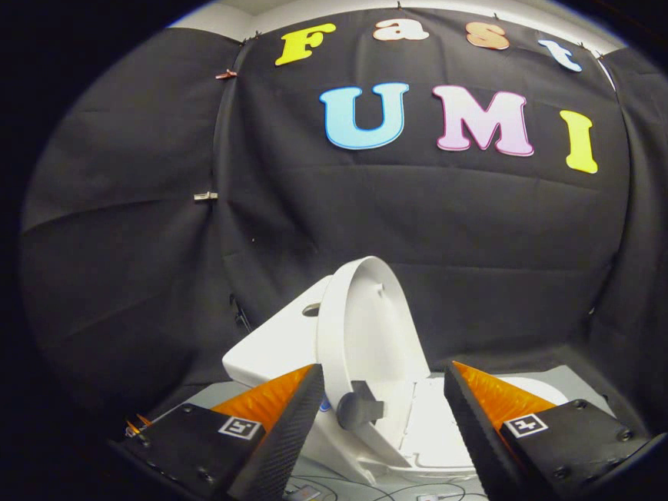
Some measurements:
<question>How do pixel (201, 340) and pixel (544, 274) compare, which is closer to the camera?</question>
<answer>That's pixel (544, 274).</answer>
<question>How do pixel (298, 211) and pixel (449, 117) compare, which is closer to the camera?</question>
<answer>That's pixel (449, 117).</answer>
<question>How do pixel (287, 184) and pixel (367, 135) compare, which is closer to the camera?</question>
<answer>That's pixel (367, 135).</answer>
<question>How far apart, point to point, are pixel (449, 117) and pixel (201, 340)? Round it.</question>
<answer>I get 1.50 metres.</answer>
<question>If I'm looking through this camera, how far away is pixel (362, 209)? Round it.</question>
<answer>I'd estimate 0.88 metres.</answer>
